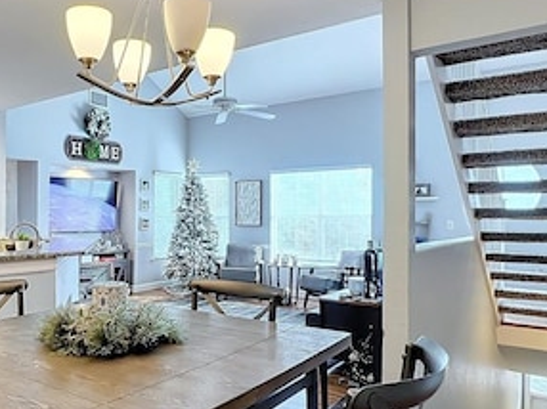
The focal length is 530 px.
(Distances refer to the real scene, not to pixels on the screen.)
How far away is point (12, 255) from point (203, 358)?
252cm

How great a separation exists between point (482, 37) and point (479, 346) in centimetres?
257

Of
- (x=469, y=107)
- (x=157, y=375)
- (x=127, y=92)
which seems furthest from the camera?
(x=469, y=107)

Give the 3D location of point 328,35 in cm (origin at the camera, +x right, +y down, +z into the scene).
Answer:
(60, -212, 705)

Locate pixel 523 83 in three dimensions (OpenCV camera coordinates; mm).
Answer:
(1265, -639, 3192)

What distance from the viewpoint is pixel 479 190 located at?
3.85m

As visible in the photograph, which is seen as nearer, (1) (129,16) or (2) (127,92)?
(2) (127,92)

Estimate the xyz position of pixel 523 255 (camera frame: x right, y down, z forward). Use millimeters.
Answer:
(1731, 377, 4331)

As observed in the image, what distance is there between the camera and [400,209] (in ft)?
9.77

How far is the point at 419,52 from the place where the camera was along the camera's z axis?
298 cm

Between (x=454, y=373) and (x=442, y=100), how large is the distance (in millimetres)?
1799

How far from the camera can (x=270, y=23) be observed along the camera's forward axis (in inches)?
124

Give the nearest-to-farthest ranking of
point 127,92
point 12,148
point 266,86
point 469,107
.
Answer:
point 127,92
point 469,107
point 12,148
point 266,86

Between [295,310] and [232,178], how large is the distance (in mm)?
2858

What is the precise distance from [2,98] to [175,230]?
4349 millimetres

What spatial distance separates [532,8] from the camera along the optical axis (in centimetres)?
272

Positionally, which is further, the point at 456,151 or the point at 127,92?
the point at 456,151

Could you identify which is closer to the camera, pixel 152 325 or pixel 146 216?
pixel 152 325

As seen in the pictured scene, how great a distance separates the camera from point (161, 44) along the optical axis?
11.4 feet

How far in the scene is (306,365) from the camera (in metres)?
1.67

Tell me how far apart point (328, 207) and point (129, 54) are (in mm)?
6921

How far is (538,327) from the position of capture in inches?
195

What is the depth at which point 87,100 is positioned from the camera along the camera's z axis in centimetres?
765
